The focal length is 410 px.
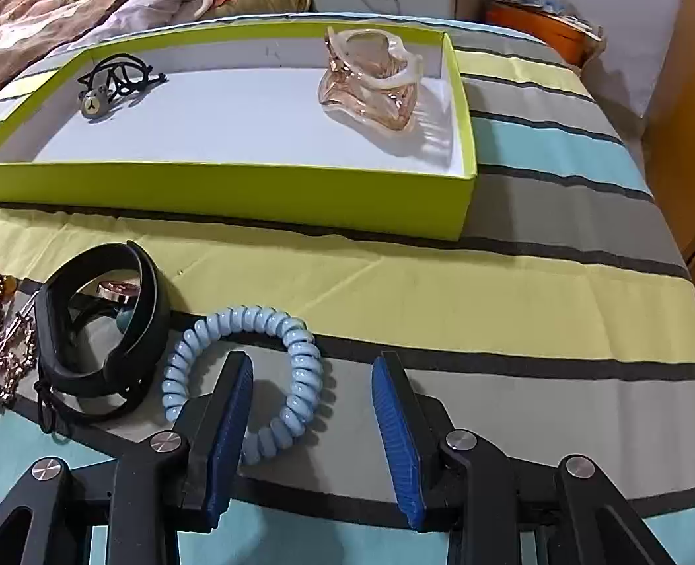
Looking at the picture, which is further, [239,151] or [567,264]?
[239,151]

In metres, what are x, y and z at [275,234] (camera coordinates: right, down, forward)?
(-0.029, -0.019, 0.163)

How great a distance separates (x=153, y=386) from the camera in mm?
125

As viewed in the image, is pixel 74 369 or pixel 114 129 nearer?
pixel 74 369

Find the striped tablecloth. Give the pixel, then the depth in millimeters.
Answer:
[444, 281], 150 millimeters

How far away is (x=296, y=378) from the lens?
12.2cm

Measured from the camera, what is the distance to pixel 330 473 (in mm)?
112

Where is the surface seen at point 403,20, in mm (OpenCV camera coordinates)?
(56, -232, 306)

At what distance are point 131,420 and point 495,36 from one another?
381mm

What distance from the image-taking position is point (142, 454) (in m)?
0.069

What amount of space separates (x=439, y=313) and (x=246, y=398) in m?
0.073

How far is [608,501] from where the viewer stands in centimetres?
5.8

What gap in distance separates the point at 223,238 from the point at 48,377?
0.295 feet

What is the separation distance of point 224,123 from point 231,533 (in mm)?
199

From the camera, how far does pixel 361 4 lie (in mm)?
845

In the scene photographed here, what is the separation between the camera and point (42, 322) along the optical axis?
0.383 ft

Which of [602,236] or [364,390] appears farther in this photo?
[602,236]

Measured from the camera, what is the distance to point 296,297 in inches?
5.75
